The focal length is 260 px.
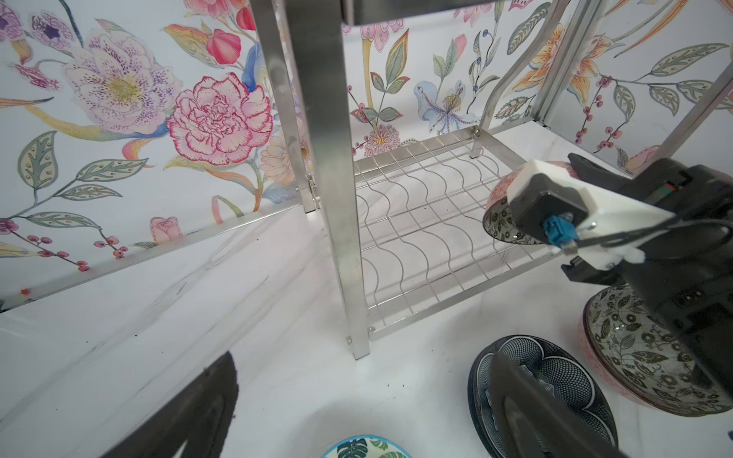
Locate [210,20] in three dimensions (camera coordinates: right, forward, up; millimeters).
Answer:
(-198, 334, 246)

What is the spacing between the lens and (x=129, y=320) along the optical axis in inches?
14.85

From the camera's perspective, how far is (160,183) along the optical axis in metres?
0.426

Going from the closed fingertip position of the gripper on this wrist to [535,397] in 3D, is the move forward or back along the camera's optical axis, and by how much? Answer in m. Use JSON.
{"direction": "back", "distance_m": 0.022}

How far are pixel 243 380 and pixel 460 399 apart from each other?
0.263m

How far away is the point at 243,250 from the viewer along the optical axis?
1.462 ft

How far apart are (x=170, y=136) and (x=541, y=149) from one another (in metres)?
0.728

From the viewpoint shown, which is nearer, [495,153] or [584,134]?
[495,153]

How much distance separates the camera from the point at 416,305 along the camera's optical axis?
36.9 cm

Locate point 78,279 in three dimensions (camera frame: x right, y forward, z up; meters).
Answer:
(-0.494, 0.446, -0.093)

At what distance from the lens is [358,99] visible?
1.611 ft

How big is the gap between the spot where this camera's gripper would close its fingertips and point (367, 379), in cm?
25.7

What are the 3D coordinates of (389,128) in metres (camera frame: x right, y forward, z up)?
(0.059, 0.563, 0.193)

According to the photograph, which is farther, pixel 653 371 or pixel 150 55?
pixel 150 55

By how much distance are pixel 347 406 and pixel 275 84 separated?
348 millimetres

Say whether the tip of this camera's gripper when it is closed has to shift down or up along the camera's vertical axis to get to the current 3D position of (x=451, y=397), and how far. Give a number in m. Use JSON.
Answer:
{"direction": "down", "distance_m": 0.139}

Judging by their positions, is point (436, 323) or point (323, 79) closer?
point (323, 79)

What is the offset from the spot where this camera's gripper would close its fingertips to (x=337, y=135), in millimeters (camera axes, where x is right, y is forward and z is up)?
(-11, 23, 88)

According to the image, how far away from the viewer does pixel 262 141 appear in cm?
45.8

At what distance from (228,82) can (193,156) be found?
129mm

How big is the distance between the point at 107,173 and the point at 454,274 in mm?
542

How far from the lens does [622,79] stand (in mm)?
541

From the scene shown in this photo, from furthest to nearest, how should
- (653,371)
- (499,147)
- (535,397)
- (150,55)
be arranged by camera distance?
(499,147) → (150,55) → (653,371) → (535,397)

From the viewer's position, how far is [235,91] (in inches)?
15.55

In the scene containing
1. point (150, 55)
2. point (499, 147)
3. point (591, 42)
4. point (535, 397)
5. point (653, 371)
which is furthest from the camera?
point (591, 42)

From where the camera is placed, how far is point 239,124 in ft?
1.399

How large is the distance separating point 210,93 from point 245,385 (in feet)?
1.256
